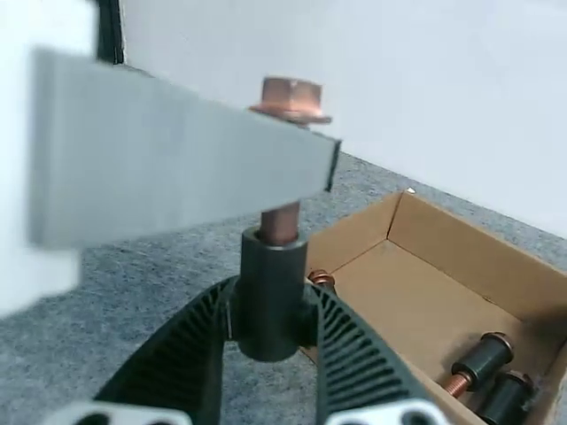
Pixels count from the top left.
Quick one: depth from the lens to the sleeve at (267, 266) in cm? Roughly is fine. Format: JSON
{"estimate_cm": 10}
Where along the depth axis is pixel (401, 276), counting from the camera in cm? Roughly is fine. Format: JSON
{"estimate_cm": 32}
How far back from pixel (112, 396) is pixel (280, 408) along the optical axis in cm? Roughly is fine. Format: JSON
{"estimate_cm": 14}
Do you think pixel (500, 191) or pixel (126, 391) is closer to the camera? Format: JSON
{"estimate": "pixel (126, 391)"}
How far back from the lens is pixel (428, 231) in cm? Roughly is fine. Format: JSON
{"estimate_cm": 33}
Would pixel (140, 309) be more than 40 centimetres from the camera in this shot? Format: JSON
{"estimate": false}
